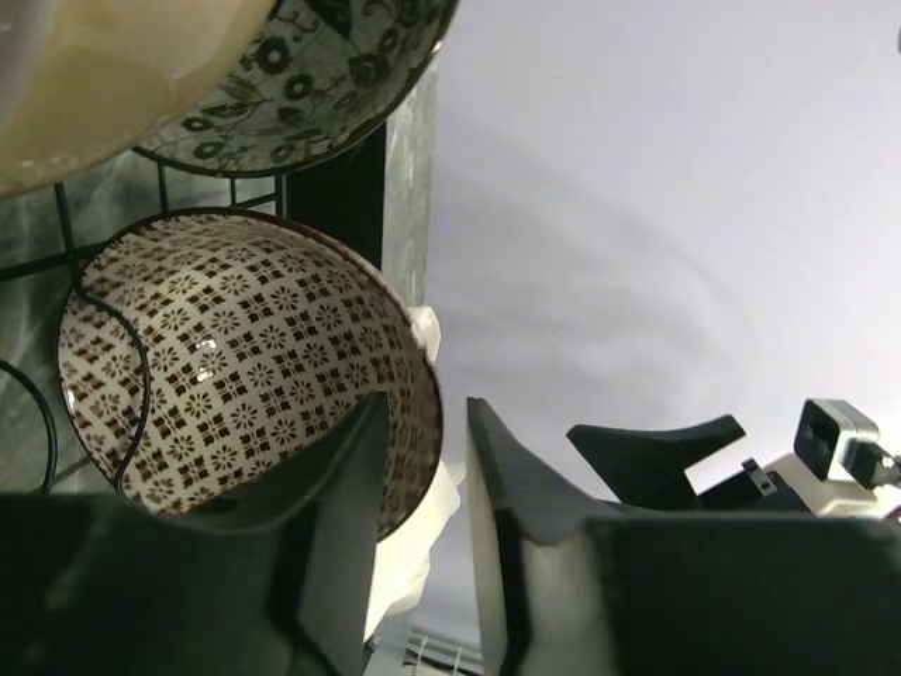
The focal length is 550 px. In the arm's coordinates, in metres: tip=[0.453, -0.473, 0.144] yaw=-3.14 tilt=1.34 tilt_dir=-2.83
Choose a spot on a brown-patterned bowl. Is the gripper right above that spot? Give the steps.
Brown-patterned bowl: at (268, 324)
Going straight down, the gripper lands at: (120, 354)
Gap right in the image: about 0.024 m
Gap up in the image: about 0.002 m
Image right, in the arm's axes = (cos(yaw), sin(yaw)) = (cos(-3.14), sin(-3.14)) = (-1.000, -0.002)
Image up, in the arm's axes = (-sin(yaw), cos(yaw)) = (0.002, -1.000)
Move = gap right * image right + gap up * image up = 0.024 * (-1.000, -0.002) + 0.002 * (0.002, -1.000) = (-0.024, -0.002) m
New position = tip + move = (0.453, -0.473) + (-0.024, -0.002) = (0.429, -0.475) m
Distance to move = sqrt((-0.024)^2 + (-0.002)^2) = 0.024 m
Lined up (within 0.02 m)? 0.024 >= 0.02, so no
